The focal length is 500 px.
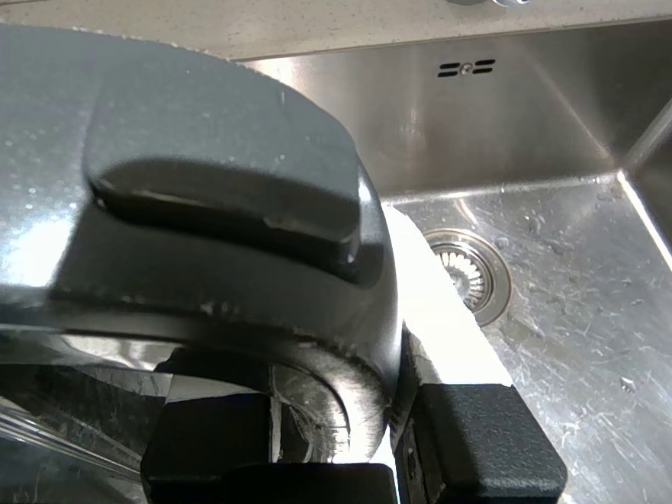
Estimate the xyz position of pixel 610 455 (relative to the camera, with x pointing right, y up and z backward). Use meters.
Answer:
(0.244, -0.183, -0.472)

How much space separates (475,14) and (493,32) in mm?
22

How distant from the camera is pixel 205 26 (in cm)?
39.8

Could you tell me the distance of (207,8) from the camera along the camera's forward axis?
15.93 inches

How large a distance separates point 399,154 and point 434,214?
0.09 metres

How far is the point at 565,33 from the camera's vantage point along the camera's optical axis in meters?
0.44

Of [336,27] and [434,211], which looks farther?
[434,211]

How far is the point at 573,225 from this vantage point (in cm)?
59.0

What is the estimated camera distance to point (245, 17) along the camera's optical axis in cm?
40.5

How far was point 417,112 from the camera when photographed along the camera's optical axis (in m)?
0.48

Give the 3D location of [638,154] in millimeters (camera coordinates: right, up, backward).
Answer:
(334, 109, -591)

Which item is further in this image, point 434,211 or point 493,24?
point 434,211

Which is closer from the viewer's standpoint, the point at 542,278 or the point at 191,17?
the point at 191,17

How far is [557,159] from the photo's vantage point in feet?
1.92

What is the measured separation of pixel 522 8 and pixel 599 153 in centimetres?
22.7

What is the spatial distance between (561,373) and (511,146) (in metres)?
0.24

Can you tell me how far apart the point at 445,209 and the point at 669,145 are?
235mm

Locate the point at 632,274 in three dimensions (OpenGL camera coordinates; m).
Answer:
(0.313, -0.025, -0.563)

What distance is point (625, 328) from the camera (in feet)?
1.75

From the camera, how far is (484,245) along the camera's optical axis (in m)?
0.57

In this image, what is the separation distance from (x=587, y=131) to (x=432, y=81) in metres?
0.20
